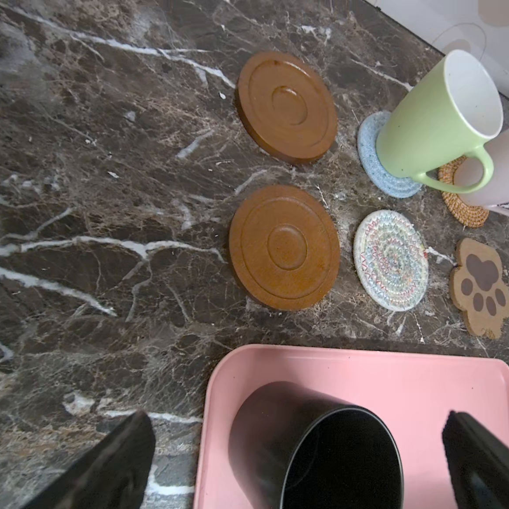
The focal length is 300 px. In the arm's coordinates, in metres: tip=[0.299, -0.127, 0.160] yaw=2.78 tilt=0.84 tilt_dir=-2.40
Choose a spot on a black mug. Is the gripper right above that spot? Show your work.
Black mug: pixel (315, 455)
Going straight down, the gripper lands at: (213, 383)
Offset right in the image ≈ 0.084 m
Offset up in the image ≈ -0.056 m
Image right, in the arm's axes = (cos(yaw), sin(yaw)) = (cos(2.78), sin(2.78)) = (-0.935, 0.354)
Image up, in the arm's axes = (-sin(yaw), cos(yaw)) = (-0.354, -0.935)
Move = offset right · image right + offset up · image up = 0.084 · (-0.935, 0.354) + (-0.056) · (-0.354, -0.935) = (-0.059, 0.082) m
New position = tip + move = (0.299, -0.127) + (-0.059, 0.082) = (0.240, -0.045) m
Distance to move = √((-0.059)² + 0.082²) = 0.101 m
Lined up (within 0.02 m)? 0.101 ≥ 0.02, so no
